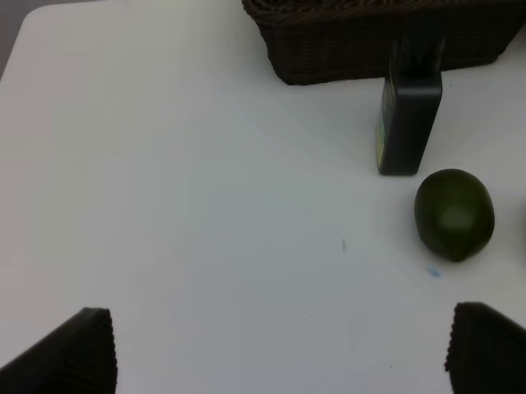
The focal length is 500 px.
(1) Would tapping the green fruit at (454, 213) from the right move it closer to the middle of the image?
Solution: Yes.
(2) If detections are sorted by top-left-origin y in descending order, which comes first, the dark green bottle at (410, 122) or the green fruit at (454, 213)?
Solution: The green fruit.
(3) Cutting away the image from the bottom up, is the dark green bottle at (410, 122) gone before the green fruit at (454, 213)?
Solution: No.
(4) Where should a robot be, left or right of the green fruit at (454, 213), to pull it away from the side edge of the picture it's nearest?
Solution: Left.
